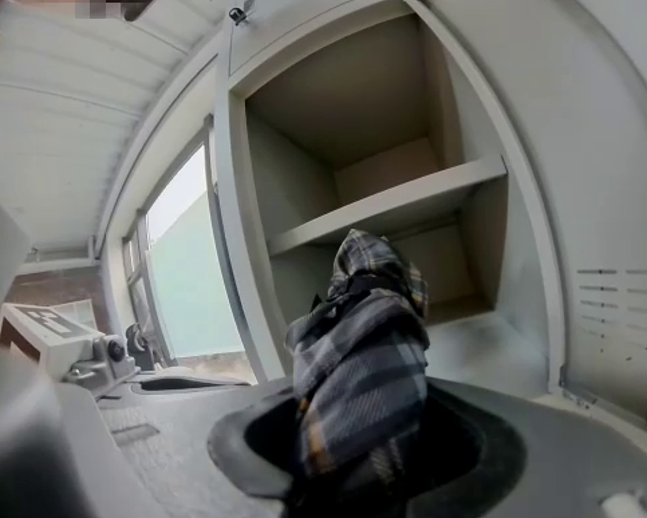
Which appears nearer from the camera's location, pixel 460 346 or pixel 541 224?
pixel 541 224

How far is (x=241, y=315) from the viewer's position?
4.163 feet

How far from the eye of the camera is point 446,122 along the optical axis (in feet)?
0.865

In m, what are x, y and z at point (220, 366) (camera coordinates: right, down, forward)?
(-1.019, 0.991, 1.728)

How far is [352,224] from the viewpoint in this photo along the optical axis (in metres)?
0.222

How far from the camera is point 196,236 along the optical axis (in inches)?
63.09

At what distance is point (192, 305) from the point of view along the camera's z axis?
172.0 cm

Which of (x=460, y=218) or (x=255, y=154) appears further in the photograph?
(x=460, y=218)

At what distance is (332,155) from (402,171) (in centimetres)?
19.4

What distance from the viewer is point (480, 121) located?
0.157m

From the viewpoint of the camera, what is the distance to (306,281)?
32.6cm

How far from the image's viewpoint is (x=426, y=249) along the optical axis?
19.40 inches

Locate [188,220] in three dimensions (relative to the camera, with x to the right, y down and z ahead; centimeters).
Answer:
(-118.8, -35.0, 166.3)

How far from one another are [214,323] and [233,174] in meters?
1.675

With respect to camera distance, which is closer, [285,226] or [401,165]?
[285,226]

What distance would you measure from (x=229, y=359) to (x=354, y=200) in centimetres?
176.0

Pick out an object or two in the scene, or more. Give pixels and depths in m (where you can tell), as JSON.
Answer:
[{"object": "shelf", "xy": [386, 213], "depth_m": 0.211}, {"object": "folded plaid umbrella", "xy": [358, 354]}]

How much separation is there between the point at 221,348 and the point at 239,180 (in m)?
1.755
